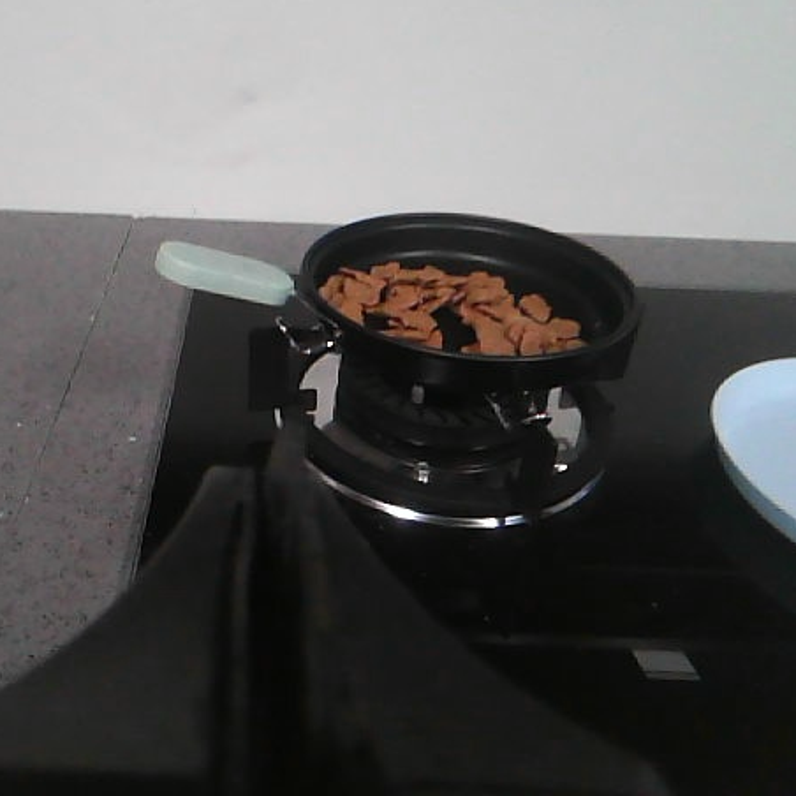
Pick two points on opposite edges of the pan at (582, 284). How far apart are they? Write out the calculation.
True size: about 22.0 cm
Opposite edges: (171, 279), (640, 318)
Size in the image = sqrt((640 - 171)^2 + (318 - 279)^2) = 471 px
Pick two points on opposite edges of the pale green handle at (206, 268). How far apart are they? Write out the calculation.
True size: about 6.3 cm
Opposite edges: (158, 257), (293, 290)
Size in the image = sqrt((293 - 158)^2 + (290 - 257)^2) = 139 px
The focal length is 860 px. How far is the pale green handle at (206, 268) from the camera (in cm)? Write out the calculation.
Depth = focal length * true size / size in the image = 860 * 6.3 / 139 = 39.0 cm
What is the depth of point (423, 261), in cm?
50.6
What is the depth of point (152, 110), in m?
0.669
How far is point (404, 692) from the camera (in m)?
0.066
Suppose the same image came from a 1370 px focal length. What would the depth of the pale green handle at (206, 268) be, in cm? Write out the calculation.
Depth = focal length * true size / size in the image = 1370 * 6.3 / 139 = 62.1 cm
